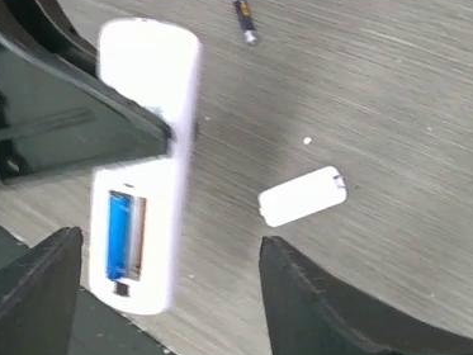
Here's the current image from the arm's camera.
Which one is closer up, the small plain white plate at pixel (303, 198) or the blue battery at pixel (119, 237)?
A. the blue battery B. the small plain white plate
A.
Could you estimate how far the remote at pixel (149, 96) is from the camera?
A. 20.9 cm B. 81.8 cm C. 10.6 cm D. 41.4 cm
A.
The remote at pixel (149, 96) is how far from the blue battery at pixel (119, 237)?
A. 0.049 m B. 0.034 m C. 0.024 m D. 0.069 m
D.
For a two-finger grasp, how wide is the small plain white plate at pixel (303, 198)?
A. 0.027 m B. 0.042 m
A.
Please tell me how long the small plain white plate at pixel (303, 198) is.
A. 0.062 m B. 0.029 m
A.
